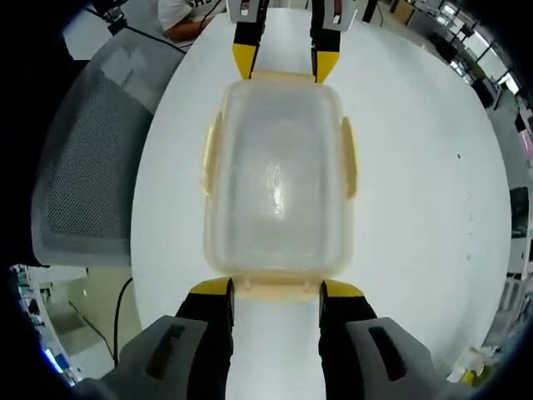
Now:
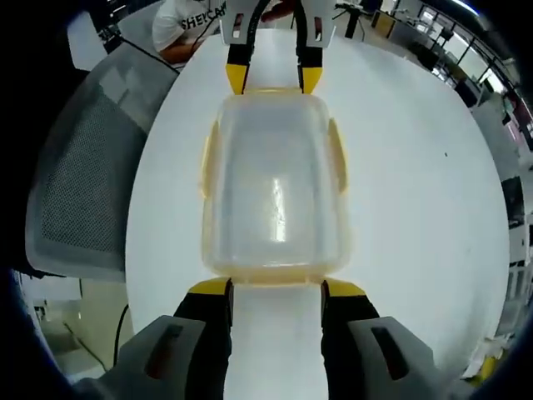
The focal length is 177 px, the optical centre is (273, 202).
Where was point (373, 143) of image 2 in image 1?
[386, 139]
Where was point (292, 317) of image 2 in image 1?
[289, 310]
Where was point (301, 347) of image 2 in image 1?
[295, 338]
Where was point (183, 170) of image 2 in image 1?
[187, 158]
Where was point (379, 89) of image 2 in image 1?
[396, 80]
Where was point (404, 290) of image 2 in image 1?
[400, 292]
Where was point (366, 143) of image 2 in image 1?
[378, 138]
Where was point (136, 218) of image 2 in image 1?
[140, 206]
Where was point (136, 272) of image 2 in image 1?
[141, 260]
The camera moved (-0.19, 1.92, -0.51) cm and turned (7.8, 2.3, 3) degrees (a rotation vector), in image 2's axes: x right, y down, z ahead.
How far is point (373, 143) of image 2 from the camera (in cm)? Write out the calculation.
Match in image 1: (386, 139)
Lens distortion: too large to triangulate
Depth ≈ 22.7 cm
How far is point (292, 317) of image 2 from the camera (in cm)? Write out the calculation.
Match in image 1: (289, 310)
Lens distortion: too large to triangulate
Depth ≈ 16.3 cm
